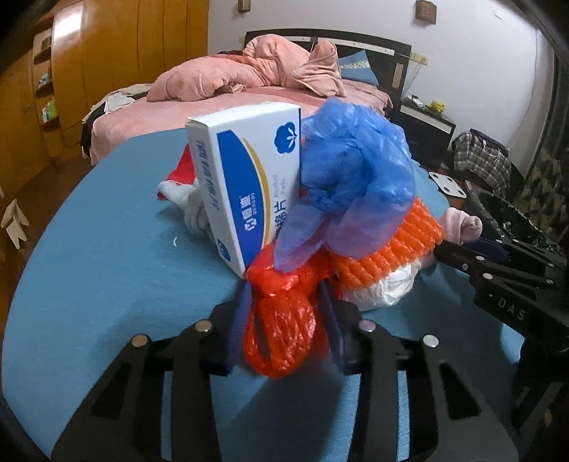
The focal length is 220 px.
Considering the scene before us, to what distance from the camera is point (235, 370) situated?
0.106 m

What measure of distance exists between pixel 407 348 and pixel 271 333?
61mm

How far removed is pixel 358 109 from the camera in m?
0.106

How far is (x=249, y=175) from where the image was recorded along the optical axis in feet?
0.336

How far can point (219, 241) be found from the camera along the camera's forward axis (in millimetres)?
138

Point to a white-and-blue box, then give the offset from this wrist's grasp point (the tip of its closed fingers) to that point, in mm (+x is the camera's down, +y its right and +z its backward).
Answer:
[249,185], offset (-59, -18, 25)

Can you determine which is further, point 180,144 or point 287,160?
point 180,144

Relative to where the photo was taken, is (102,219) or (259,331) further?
(102,219)

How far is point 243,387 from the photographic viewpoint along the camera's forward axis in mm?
99

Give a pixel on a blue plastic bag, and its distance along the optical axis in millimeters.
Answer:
(356, 167), 93 millimeters

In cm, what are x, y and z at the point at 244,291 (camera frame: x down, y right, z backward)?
(2.9, -2.1, -10.4)

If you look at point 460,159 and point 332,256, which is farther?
point 460,159

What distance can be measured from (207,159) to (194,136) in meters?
0.014

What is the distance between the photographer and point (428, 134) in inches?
52.95

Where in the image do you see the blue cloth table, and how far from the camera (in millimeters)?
[107,284], 131 millimeters

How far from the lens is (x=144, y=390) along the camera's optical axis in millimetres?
42

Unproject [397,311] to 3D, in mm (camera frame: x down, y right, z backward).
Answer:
(57, 81, -138)

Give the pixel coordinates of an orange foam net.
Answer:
(391, 249)

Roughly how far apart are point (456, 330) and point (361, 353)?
0.130 meters

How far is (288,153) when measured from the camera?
0.356 ft

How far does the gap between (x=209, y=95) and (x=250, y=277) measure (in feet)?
3.077

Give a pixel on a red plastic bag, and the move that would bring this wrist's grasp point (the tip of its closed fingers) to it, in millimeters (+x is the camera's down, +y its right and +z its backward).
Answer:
[281, 327], offset (10, -2, 32)
